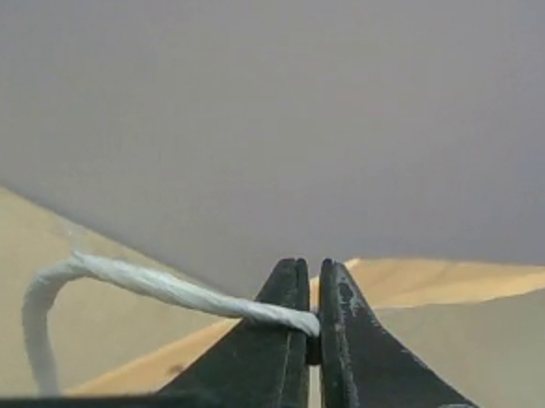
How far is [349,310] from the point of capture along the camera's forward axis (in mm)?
112

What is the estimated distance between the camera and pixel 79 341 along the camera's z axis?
592mm

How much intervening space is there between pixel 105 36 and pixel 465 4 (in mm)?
237

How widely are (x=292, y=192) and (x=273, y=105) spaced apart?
0.270ft

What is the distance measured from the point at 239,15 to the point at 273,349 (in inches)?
14.29

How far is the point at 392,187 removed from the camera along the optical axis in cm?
49.6

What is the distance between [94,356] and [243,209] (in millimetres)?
166

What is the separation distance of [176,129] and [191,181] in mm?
52

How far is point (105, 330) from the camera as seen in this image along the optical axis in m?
0.603

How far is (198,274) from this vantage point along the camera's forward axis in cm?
65.4

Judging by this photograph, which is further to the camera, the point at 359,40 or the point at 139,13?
the point at 139,13

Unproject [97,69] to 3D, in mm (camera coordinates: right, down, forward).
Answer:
(-119, -92, 511)

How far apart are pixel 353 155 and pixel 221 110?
94 millimetres

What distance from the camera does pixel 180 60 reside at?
479 millimetres

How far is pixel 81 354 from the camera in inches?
23.11

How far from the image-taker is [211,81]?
48.2 centimetres

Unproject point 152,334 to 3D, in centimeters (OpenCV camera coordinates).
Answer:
(-9.8, 10.7, 61.3)

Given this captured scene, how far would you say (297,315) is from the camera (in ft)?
0.358

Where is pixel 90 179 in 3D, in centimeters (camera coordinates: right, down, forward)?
(-14.7, -2.0, 60.8)
